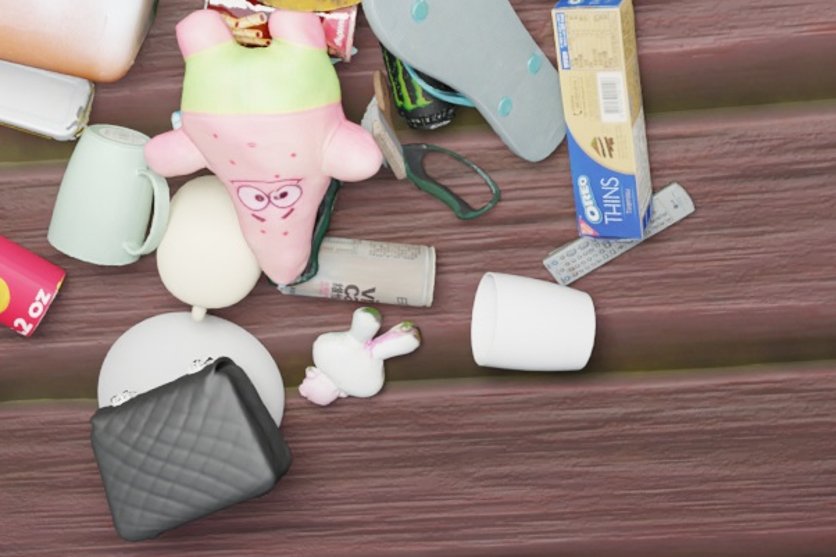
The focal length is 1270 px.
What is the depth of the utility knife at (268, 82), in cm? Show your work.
Edges: (183, 77), (339, 78)
True span parallel to the image plane ≈ 13.3 cm
Apparent span = √((339 - 183)² + (78 - 77)²) = 156 px
Distance = focal length × true span / apparent span = 1270 × 13.3 / 156 = 108.3 cm
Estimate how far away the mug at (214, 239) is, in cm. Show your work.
Edges: (182, 185), (233, 305)
True span parallel to the image plane ≈ 11.3 cm
Apparent span = √((233 - 182)² + (305 - 185)²) = 130 px
Distance = focal length × true span / apparent span = 1270 × 11.3 / 130 = 110.4 cm
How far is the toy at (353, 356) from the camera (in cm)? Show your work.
Edges: (379, 311), (303, 396)
True span parallel to the image plane ≈ 10.4 cm
Apparent span = √((379 - 303)² + (396 - 311)²) = 114 px
Distance = focal length × true span / apparent span = 1270 × 10.4 / 114 = 115.9 cm
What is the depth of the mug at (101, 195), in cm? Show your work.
Edges: (108, 124), (108, 266)
True span parallel to the image plane ≈ 12.2 cm
Apparent span = 266 - 124 = 142 px
Distance = focal length × true span / apparent span = 1270 × 12.2 / 142 = 109.1 cm
